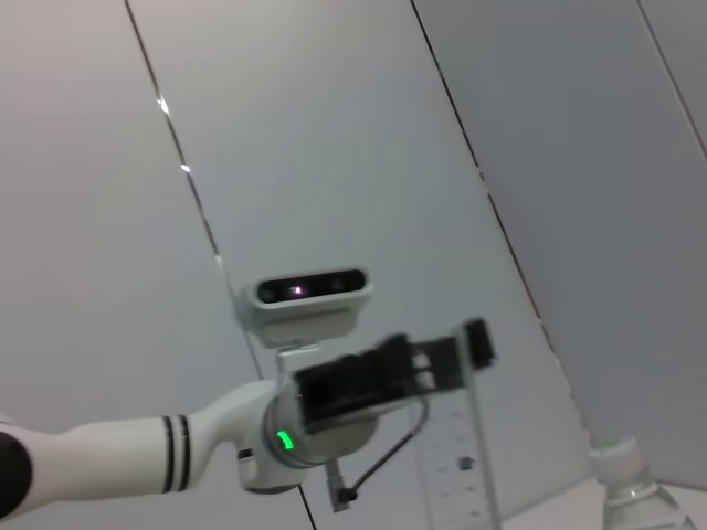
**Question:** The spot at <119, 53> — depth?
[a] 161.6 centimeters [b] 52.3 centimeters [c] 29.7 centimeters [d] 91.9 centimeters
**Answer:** d

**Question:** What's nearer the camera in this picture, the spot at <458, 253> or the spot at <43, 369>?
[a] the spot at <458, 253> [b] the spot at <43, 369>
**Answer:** b

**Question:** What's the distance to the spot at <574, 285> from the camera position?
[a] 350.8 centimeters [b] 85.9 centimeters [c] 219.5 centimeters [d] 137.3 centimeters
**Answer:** b

